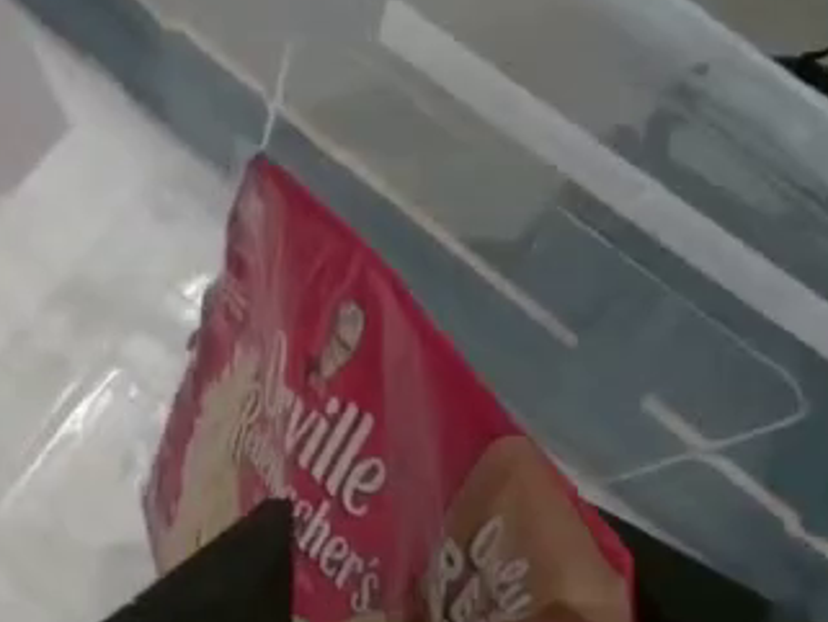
Could you estimate how far the popcorn bag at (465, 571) is from the fingertips of the gripper in cm?

It measures 2.4 centimetres.

